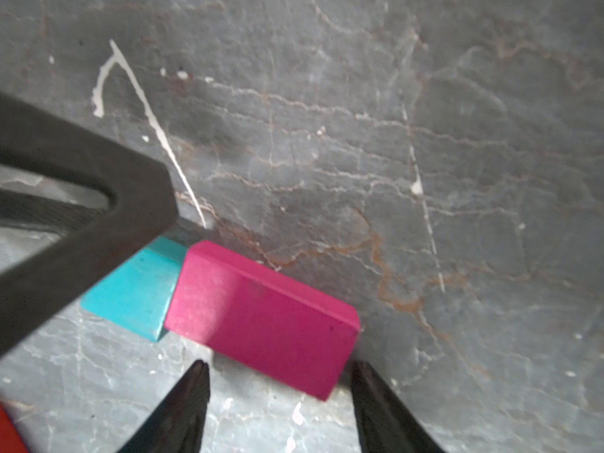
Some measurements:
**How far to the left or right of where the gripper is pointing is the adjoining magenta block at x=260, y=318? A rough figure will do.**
left: 1cm

